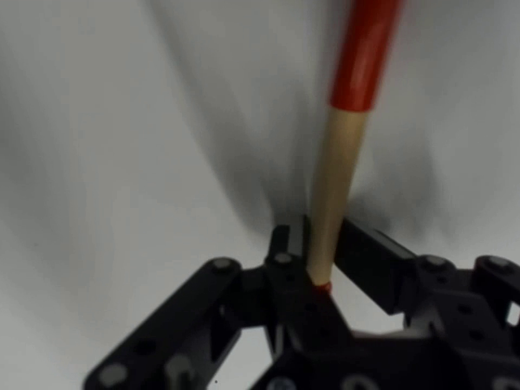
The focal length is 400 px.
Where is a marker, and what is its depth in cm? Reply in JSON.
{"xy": [338, 163], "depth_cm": 14.0}
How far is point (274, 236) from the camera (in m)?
0.158
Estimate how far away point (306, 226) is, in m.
0.162
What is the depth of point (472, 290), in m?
0.117
